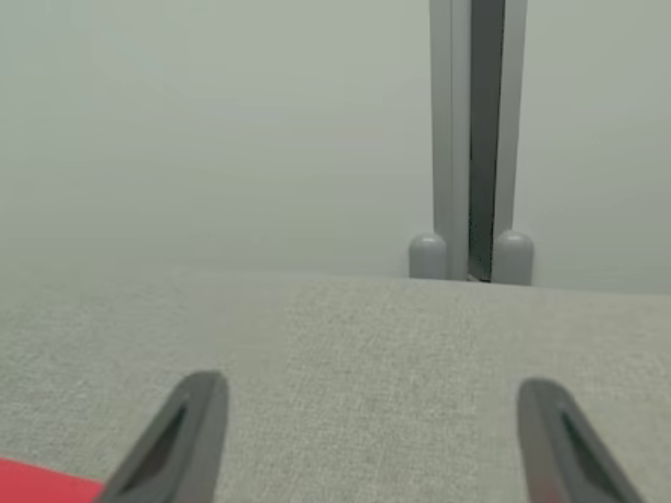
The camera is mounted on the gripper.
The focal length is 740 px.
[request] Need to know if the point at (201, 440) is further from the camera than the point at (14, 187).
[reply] No.
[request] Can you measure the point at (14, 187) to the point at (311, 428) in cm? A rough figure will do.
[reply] They're about 66 cm apart.
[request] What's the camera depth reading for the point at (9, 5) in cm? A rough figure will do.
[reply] 76 cm, roughly.
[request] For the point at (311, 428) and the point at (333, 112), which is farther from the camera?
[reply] The point at (333, 112) sits farther back.
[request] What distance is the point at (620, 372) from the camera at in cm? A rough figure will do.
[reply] It's roughly 32 cm from the lens.
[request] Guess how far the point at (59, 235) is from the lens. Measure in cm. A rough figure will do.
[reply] The depth is 86 cm.
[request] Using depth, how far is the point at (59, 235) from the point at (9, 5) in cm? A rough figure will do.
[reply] They're about 24 cm apart.
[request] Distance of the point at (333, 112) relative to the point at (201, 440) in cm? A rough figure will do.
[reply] Around 65 cm, point to point.
